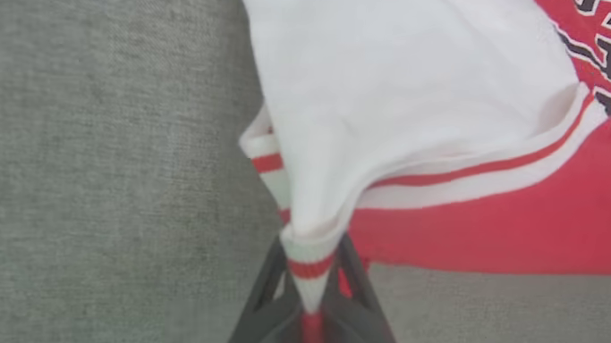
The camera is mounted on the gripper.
estimated 3D distance, the spot at pixel [261, 59] to the white sleeve at [390, 62]	1.6 inches
the spot at pixel [435, 55] range from camera	5.8 inches
the spot at pixel [598, 56] depth from viewpoint	8.4 inches
3D distance between the spot at pixel [100, 221] and the spot at pixel [57, 316]	1.2 inches
the white sleeve at [390, 62] range from camera	5.5 inches
the spot at pixel [57, 316] depth (from camera)	5.3 inches
camera-to-spot at pixel [100, 221] distance	5.4 inches
